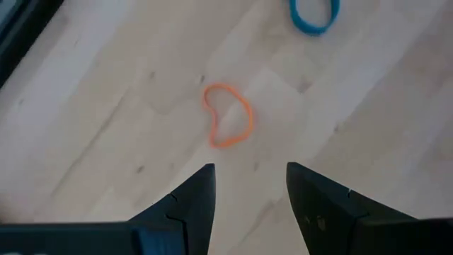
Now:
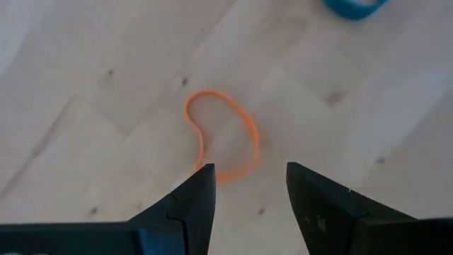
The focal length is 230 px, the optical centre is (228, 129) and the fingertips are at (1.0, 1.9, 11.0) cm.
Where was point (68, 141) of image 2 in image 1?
[123, 121]
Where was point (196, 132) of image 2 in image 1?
[210, 113]
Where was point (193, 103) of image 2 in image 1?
[208, 93]
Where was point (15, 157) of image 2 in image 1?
[88, 133]
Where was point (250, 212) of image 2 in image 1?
[247, 167]
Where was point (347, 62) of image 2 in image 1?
[311, 64]
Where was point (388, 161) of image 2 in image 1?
[341, 131]
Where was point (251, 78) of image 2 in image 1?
[247, 75]
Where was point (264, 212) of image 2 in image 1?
[258, 166]
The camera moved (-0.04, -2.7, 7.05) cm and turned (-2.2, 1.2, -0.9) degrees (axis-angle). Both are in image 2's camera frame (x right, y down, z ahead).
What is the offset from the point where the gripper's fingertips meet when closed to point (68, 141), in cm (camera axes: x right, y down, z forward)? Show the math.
In image 1: (123, 121)
Lens distortion: small
With the camera's turn undone = (123, 121) rotated by (2.2, -1.2, 0.9) degrees = (117, 110)
Parallax in x = 117 - 68 = 49 px
Pixels from centre = 117 - 228 = -111 px
Depth = (focal length * move right - pixels from centre * move ahead) / parallax = (230 * (-0.04) - (-111) * 7.05) / 49 = (-9.2 - (-782.55)) / 49 = 773.35 / 49 = 15.8 cm
Right of the camera = (x - centre x) * depth / focal length = (68 - 228) * 15.8 / 230 = -11.0 cm
Down from the camera = (y - centre y) * depth / focal length = (141 - 129) * 15.8 / 230 = 0.8 cm
Offset = (right, down, depth) - fingertips = (-11.0, 0.8, 15.8) - (1.0, 1.9, 11.0) = (-12.0, -1.1, 4.8) cm
Is that point where the fingertips would close? no
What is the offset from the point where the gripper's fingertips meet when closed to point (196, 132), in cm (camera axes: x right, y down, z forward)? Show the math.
In image 1: (210, 113)
Lens distortion: small
With the camera's turn undone = (210, 113) rotated by (2.2, -1.2, 0.9) degrees = (205, 104)
Parallax in y = 104 - 132 = -28 px
Pixels from centre = 104 - 129 = -25 px
Depth = (focal length * move down - pixels from centre * move ahead) / parallax = (230 * (-2.7) - (-25) * 7.05) / (-28) = (-621 - (-176.25)) / (-28) = -444.75 / (-28) = 15.9 cm
Right of the camera = (x - centre x) * depth / focal length = (196 - 228) * 15.9 / 230 = -2.2 cm
Down from the camera = (y - centre y) * depth / focal length = (132 - 129) * 15.9 / 230 = 0.2 cm
Offset = (right, down, depth) - fingertips = (-2.2, 0.2, 15.9) - (1.0, 1.9, 11.0) = (-3.2, -1.7, 4.9) cm
Is that point where the fingertips would close? no
